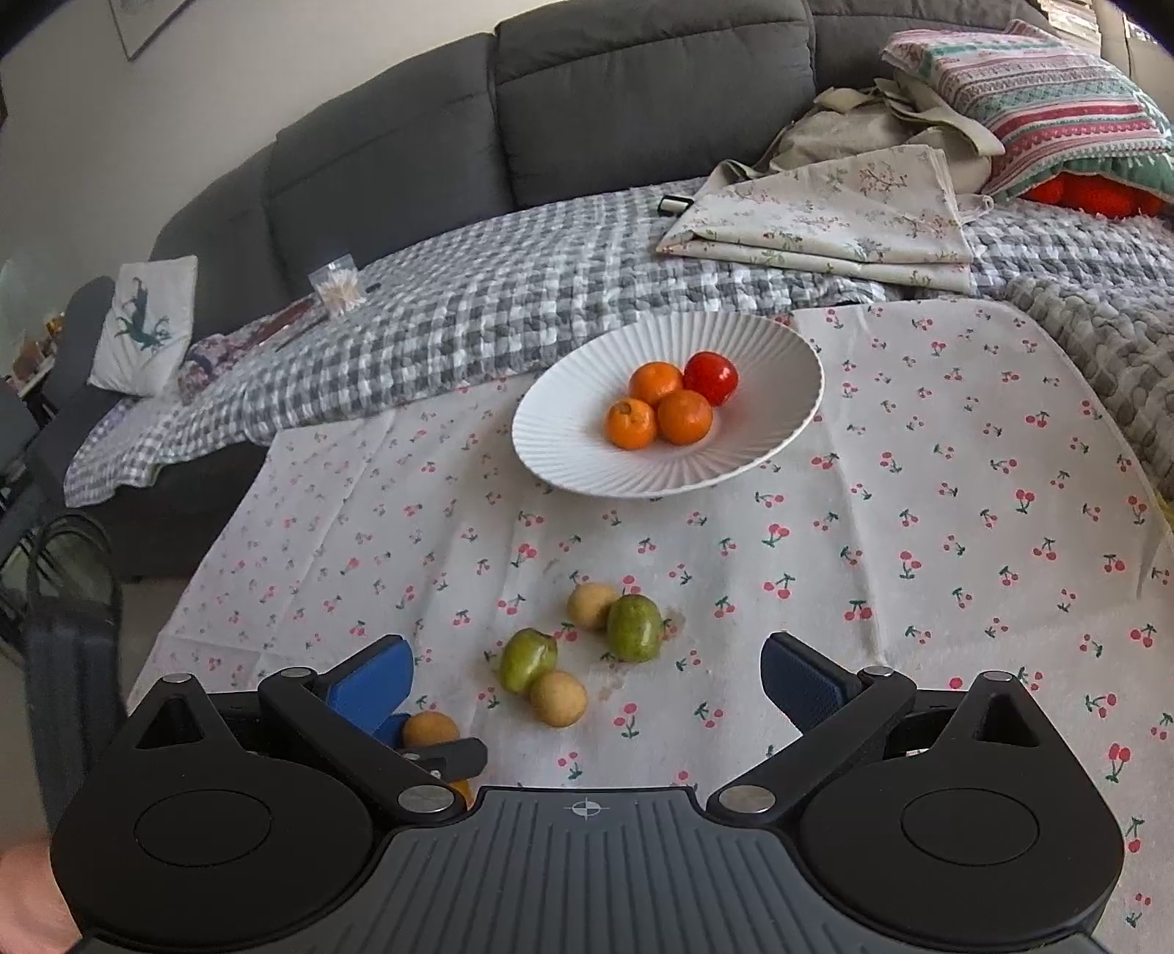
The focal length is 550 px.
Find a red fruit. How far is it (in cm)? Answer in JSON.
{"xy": [711, 376], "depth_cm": 36.5}
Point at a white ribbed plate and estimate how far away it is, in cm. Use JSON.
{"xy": [560, 442], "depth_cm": 38.3}
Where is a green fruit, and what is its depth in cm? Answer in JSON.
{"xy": [633, 617], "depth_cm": 26.3}
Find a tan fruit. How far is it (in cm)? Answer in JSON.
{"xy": [556, 693], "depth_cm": 24.6}
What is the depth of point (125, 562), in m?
1.01
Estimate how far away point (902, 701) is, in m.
0.07
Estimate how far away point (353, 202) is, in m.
0.95
